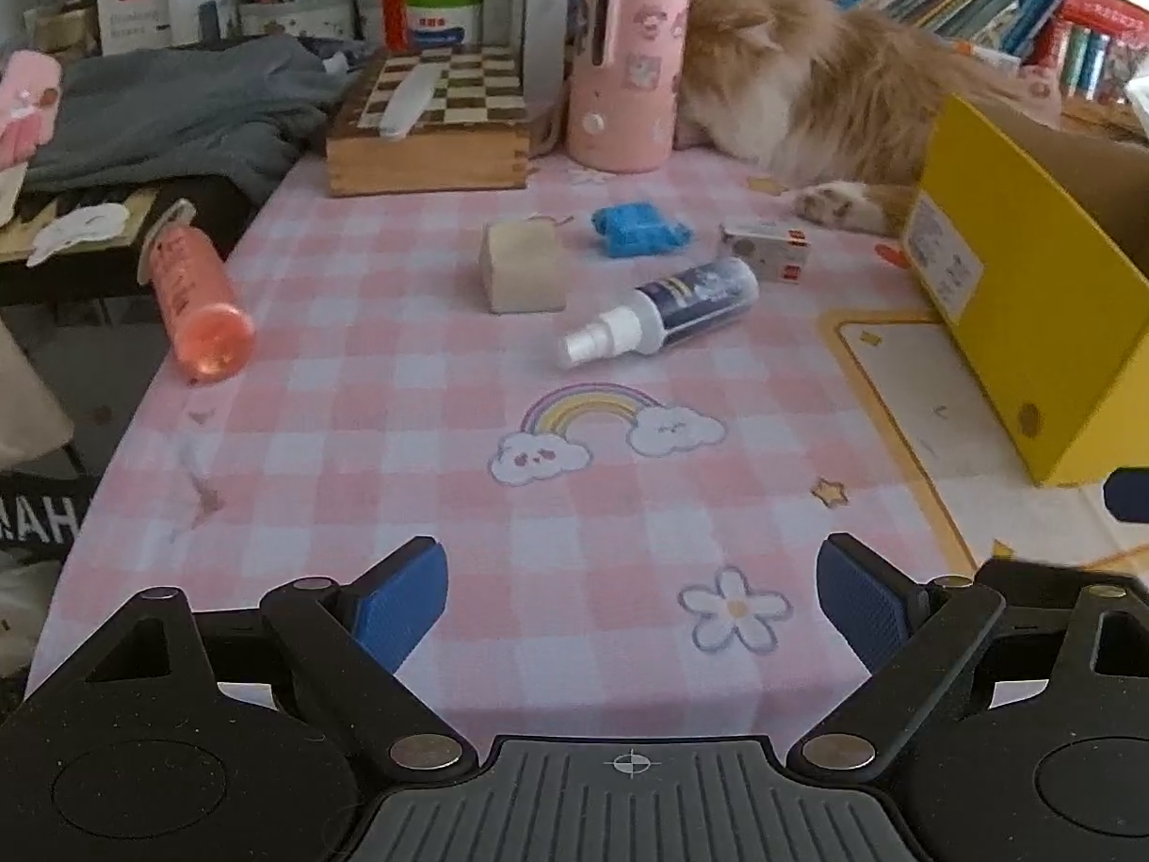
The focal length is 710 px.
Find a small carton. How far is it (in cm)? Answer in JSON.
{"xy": [764, 250], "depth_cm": 40.5}
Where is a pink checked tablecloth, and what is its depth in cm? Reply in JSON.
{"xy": [463, 479], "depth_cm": 27.2}
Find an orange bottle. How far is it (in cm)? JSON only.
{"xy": [193, 300], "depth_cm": 27.9}
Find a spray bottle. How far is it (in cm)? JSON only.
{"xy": [659, 311], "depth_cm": 32.9}
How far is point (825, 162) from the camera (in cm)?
53.5
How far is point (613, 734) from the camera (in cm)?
20.4
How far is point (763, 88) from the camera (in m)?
0.554
